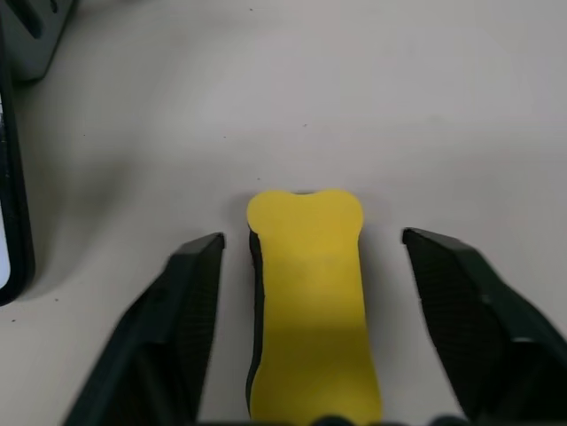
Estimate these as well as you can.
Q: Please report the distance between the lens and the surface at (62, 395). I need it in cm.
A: 10.2 cm, roughly.
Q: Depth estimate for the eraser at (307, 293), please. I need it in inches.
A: I'd estimate 4.0 in.
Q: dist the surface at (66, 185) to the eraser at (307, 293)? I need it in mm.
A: My estimate is 97 mm.
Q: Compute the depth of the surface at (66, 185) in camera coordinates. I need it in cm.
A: 12.9 cm from the camera.
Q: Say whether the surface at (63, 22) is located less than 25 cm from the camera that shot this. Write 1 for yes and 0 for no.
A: 1
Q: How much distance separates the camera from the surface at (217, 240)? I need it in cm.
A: Approximately 10.1 cm.
